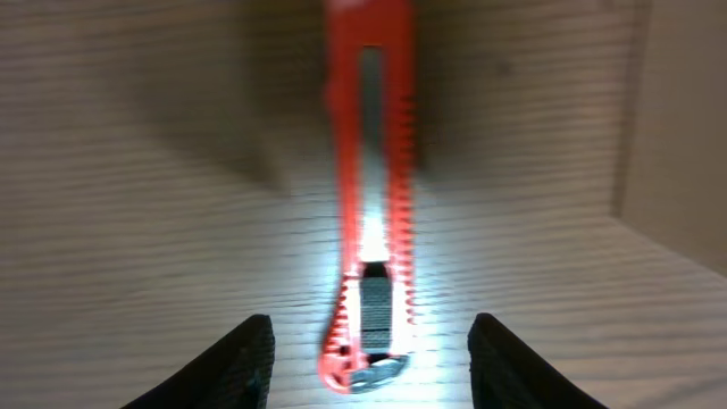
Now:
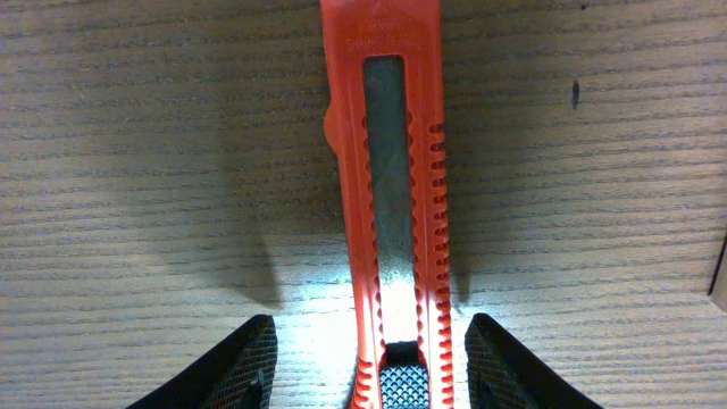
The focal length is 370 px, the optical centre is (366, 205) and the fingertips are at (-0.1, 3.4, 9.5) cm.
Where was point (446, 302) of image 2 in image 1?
[409, 229]
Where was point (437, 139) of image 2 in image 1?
[406, 106]
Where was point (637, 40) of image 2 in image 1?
[545, 29]
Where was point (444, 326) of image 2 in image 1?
[407, 248]
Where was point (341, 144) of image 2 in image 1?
[336, 112]
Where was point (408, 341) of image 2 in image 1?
[382, 261]
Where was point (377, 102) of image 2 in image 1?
[365, 79]
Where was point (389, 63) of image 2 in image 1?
[374, 51]
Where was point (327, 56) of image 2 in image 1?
[329, 46]
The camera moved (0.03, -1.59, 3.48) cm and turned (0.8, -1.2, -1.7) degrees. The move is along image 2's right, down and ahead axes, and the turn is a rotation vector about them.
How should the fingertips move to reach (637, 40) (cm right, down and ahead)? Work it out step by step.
Same point in image 1: (545, 29)
Lens distortion: small
Corrected for the turn = (545, 29) rotated by (-0.8, 1.2, 1.7) degrees = (559, 39)
Parallax in x = 559 - 637 = -78 px
Pixels from centre = 559 - 366 = 193 px
Depth = (focal length * move right - pixels from centre * move ahead) / parallax = (370 * 0.03 - 193 * 3.48) / (-78) = (11.1 - 671.64) / (-78) = -660.54 / (-78) = 8.5 cm
Right of the camera = (x - centre x) * depth / focal length = (637 - 366) * 8.5 / 370 = 6.2 cm
Down from the camera = (y - centre y) * depth / focal length = (40 - 205) * 8.5 / 370 = -3.8 cm
From the fingertips = (right, down, depth) - fingertips = (6.2, -3.8, 8.5) - (-0.1, 3.4, 9.5) = (6.3, -7.2, -1.0) cm
Between the fingers? no
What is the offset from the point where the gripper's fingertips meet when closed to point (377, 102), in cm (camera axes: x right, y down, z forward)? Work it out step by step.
Same point in image 1: (365, 79)
Lens distortion: small, but the shift is too small to rely on once the turn is undone
Estimated depth: about 7.9 cm
Right of the camera = (x - centre x) * depth / focal length = (377 - 366) * 7.9 / 370 = 0.2 cm
Down from the camera = (y - centre y) * depth / focal length = (102 - 205) * 7.9 / 370 = -2.2 cm
From the fingertips = (right, down, depth) - fingertips = (0.2, -2.2, 7.9) - (-0.1, 3.4, 9.5) = (0.3, -5.6, -1.6) cm
Between the fingers? no
